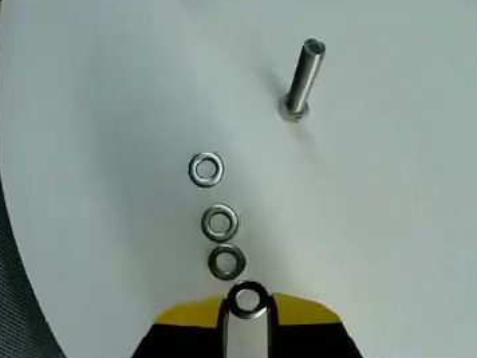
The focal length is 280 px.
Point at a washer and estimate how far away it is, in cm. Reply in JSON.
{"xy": [216, 211], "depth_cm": 14.9}
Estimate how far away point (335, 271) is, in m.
0.142
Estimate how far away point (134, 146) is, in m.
0.158
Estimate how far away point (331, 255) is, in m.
0.144
